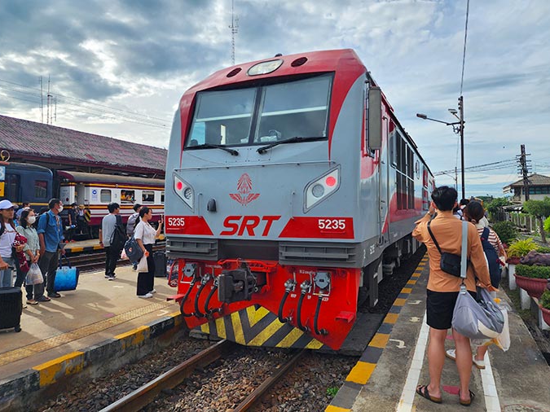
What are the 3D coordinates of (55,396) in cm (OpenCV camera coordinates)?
(-217, 188, 386)

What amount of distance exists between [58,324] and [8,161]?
13322mm

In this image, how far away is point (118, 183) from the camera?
59.8 feet

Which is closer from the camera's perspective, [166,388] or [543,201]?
[166,388]

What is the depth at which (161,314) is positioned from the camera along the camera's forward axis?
5527 mm

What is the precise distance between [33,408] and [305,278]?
2.86 meters

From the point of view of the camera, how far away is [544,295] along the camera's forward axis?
413 centimetres

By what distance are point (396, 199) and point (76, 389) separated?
497 cm

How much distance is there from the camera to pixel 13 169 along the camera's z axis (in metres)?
14.3

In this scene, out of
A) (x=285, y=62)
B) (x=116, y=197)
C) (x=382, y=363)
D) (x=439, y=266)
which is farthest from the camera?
(x=116, y=197)

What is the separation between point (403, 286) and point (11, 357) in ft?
22.5

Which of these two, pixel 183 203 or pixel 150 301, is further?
pixel 150 301

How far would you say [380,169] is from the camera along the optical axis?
16.2 feet

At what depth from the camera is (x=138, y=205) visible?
9.04 m

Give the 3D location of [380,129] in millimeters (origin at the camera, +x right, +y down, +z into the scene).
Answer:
(1118, -819, 4104)

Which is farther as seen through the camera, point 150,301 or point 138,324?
point 150,301

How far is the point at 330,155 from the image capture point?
402 centimetres

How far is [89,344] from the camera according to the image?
14.4 ft

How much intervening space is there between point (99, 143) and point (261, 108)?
69.0ft

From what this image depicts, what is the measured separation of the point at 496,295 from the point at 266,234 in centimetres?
445

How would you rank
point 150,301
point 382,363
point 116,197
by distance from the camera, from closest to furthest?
point 382,363, point 150,301, point 116,197

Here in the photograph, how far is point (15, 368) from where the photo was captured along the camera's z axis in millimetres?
3803

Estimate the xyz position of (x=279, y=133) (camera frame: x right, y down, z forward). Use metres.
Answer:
(0.06, -0.82, 4.41)
